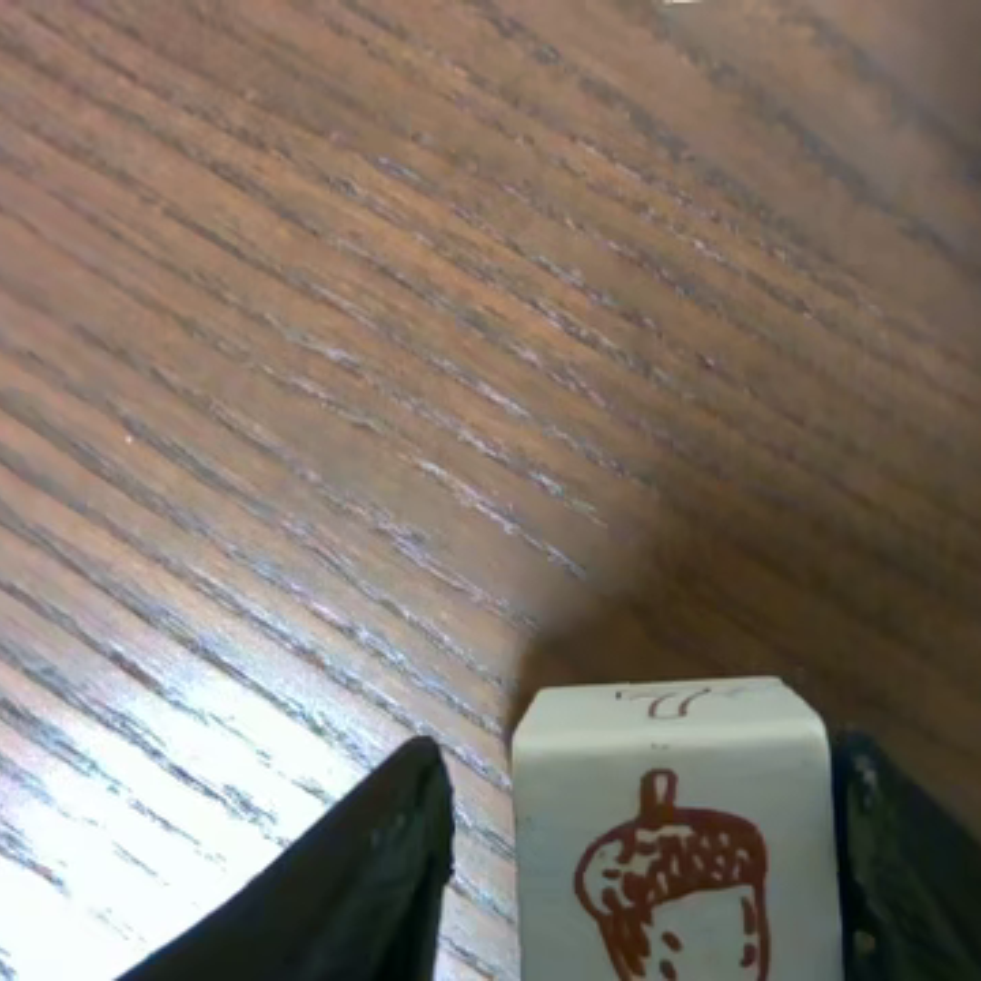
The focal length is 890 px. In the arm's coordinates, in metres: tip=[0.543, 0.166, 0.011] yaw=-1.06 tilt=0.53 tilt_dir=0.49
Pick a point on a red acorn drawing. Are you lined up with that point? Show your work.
Red acorn drawing: pixel (671, 816)
Where the gripper would land: (619, 811)
Error right in the picture ≈ 0.005 m
Error up in the picture ≈ 0.001 m
Picture right, in the arm's axes = (cos(yaw), sin(yaw)) = (cos(-1.06), sin(-1.06)) = (0.489, -0.872)
Picture up, in the arm's axes = (-sin(yaw), cos(yaw)) = (0.872, 0.489)
Move = error right * picture right + error up * picture up = 0.005 * (0.489, -0.872) + 0.001 * (0.872, 0.489) = (0.003, -0.004) m
Goal = tip + move = (0.543, 0.166) + (0.003, -0.004) = (0.546, 0.162) m
Distance to move = sqrt(0.003^2 + (-0.004)^2) = 0.005 m
Lined up (within 0.02 m)? 0.005 < 0.02, so yes
